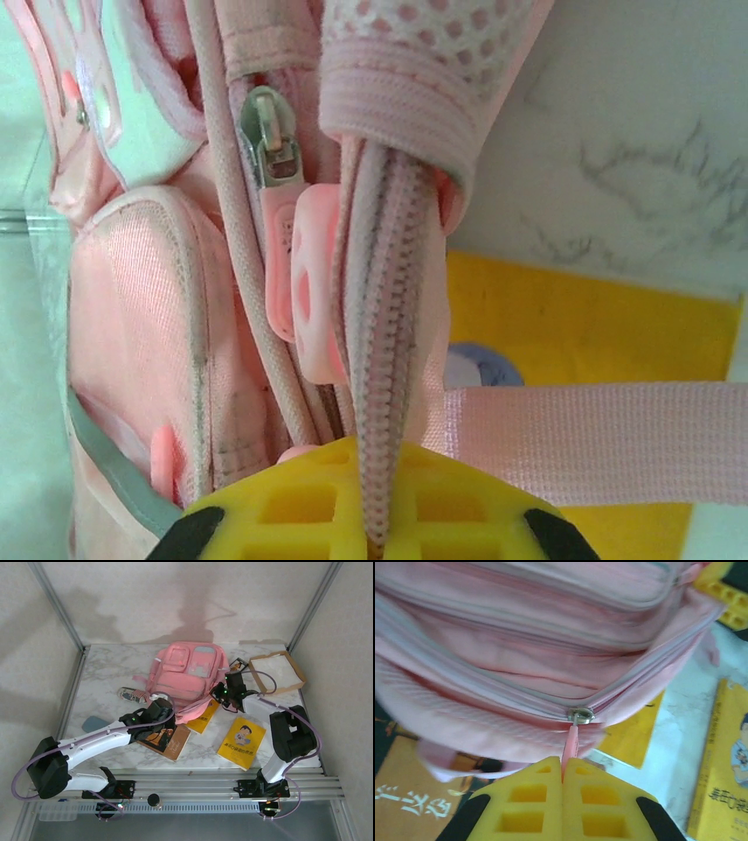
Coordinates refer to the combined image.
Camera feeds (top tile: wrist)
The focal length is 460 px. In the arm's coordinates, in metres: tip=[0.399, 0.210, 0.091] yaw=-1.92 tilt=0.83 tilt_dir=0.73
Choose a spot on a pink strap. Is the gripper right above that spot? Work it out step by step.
Pink strap: at (595, 443)
Going straight down, the gripper lands at: (497, 404)
Gap right in the image ≈ 0.024 m
Gap up in the image ≈ -0.006 m
Image right, in the arm's axes = (cos(yaw), sin(yaw)) = (cos(-1.92), sin(-1.92)) = (-0.342, -0.940)
Image up, in the arm's axes = (-sin(yaw), cos(yaw)) = (0.940, -0.342)
Move = gap right * image right + gap up * image up = 0.024 * (-0.342, -0.940) + (-0.006) * (0.940, -0.342) = (-0.014, -0.021) m
New position = tip + move = (0.399, 0.210) + (-0.014, -0.021) = (0.385, 0.189) m
Distance to move = sqrt((-0.014)^2 + (-0.021)^2) = 0.025 m
Lined up (within 0.02 m)? 0.025 >= 0.02, so no
